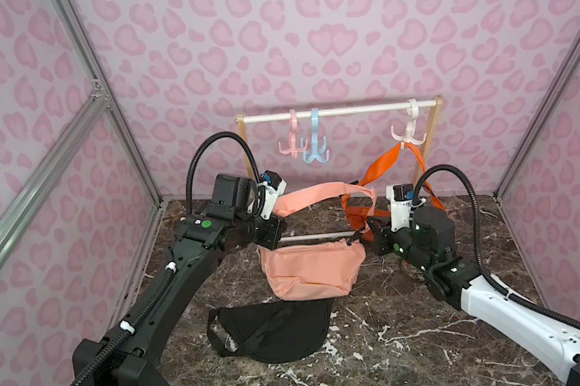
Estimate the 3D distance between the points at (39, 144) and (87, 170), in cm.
16.0
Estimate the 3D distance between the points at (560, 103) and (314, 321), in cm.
87.8
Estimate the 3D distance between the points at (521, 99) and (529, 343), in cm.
77.3
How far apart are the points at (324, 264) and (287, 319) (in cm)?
17.2
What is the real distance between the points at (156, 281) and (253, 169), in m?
0.284
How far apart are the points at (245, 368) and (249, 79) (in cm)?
74.0
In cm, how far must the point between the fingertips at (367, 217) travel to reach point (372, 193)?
6.6
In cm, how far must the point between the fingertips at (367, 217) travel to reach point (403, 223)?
10.0
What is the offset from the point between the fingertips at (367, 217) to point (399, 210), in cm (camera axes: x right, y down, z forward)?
4.5, -1.1, -10.3
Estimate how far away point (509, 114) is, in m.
1.039
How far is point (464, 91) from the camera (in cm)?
98.6
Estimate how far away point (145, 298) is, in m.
0.474
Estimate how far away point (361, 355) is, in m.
0.885
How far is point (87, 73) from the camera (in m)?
0.899
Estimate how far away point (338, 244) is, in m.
0.955
